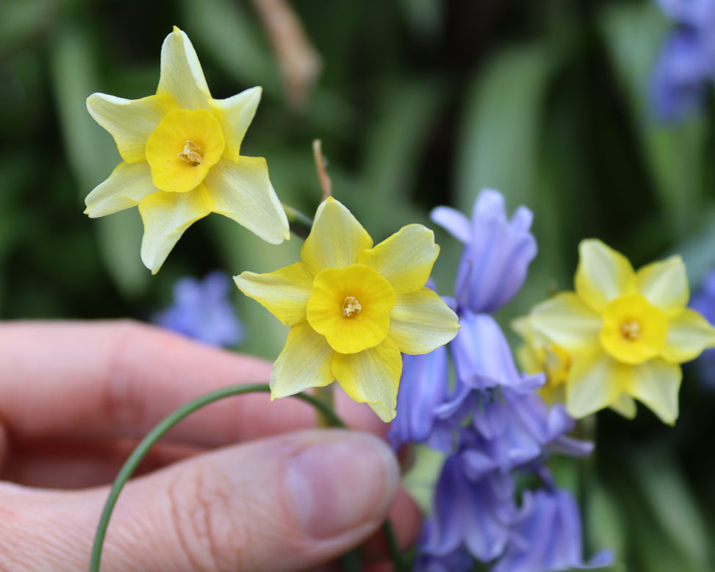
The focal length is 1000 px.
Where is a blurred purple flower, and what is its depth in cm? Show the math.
Position in the image: (489, 252)
Endpoints: (489, 189), (489, 312)
Apparent span = 312 - 189 = 123 px
True span ≈ 2.1 cm
Distance = focal length * true span / apparent span = 1000 * 2.1 / 123 = 17.1 cm
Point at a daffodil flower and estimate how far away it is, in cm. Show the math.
Position in the image: (184, 157)
Endpoints: (162, 47), (272, 243)
Apparent span = sqrt((272 - 162)^2 + (243 - 47)^2) = 225 px
True span ≈ 3.3 cm
Distance = focal length * true span / apparent span = 1000 * 3.3 / 225 = 14.7 cm
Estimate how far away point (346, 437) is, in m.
0.183
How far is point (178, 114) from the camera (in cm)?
14.9
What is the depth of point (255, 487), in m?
0.182
